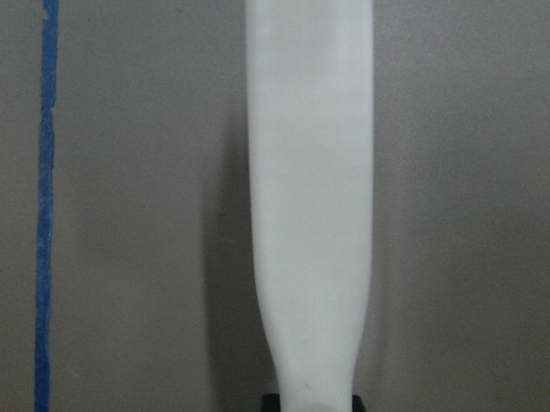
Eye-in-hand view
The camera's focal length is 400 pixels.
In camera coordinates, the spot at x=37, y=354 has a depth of 9.7in.
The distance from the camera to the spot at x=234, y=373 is 9.6in.
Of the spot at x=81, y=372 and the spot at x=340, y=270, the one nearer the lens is the spot at x=340, y=270.
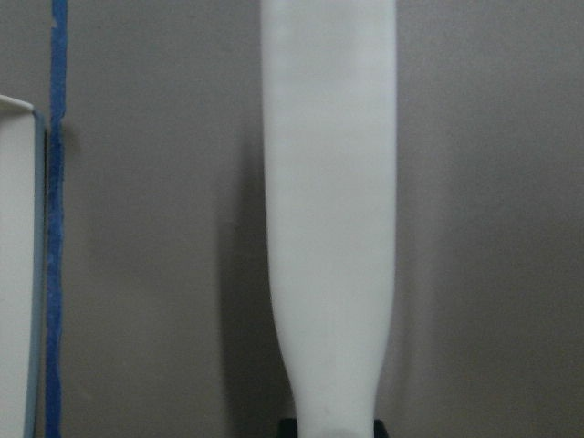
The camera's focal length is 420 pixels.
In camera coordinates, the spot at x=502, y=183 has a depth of 9.7in.
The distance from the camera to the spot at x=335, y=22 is 4.7in.
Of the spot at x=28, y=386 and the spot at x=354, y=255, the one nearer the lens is the spot at x=354, y=255.
